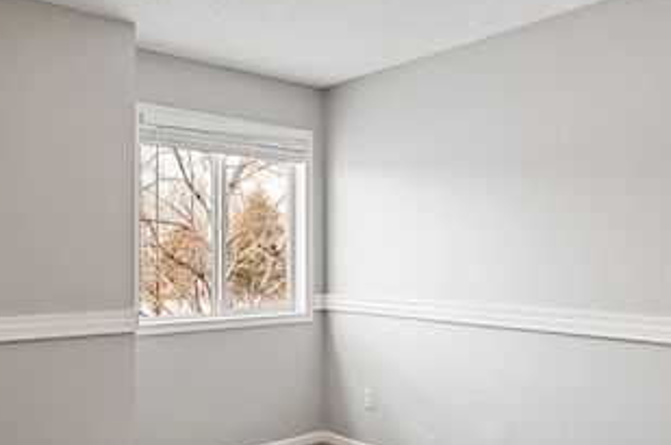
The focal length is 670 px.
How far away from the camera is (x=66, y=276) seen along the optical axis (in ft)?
10.1

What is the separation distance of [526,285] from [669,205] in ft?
2.54

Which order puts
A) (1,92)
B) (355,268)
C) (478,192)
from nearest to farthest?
(1,92)
(478,192)
(355,268)

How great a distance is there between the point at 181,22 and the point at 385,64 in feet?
4.19

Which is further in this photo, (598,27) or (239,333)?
(239,333)

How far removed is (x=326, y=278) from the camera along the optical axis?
179 inches

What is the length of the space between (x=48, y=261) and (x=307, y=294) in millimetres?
1832

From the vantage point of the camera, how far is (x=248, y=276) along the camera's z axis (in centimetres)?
427

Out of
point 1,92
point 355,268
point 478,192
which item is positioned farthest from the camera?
point 355,268

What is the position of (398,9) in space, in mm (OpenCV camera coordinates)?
(289, -992, 3227)

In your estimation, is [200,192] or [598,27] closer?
[598,27]

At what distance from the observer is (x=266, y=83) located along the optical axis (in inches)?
169

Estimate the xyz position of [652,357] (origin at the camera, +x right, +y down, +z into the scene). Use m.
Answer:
(1.36, 0.58, 2.92)

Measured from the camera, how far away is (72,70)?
3.14 m

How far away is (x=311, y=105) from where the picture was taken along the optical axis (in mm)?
4558

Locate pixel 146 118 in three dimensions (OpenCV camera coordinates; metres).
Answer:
(-1.05, -0.57, 3.74)

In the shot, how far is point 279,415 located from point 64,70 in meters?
2.41

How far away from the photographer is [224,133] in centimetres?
409

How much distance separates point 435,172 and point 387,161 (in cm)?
39

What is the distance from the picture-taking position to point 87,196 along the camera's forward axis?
3.17m

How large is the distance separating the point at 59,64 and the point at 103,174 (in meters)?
0.54

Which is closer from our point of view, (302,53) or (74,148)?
(74,148)

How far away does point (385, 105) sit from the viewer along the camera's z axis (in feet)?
13.8
